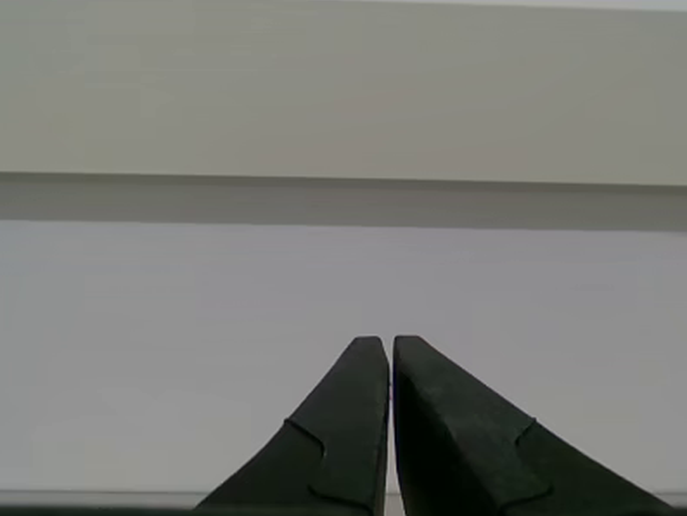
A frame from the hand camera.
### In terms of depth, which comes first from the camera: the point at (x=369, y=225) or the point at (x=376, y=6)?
The point at (x=376, y=6).

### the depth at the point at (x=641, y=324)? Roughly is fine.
Around 627 millimetres.

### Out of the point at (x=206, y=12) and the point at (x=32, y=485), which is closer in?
The point at (x=206, y=12).

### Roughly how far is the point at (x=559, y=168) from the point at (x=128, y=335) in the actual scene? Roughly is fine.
Around 382 millimetres.

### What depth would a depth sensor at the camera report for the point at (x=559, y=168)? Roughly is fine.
Around 523 millimetres.

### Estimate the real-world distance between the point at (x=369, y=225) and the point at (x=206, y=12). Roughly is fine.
Around 214 millimetres.

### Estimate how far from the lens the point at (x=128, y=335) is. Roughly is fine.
Around 588 millimetres.

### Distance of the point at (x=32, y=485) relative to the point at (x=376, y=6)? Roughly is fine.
Around 526 millimetres.

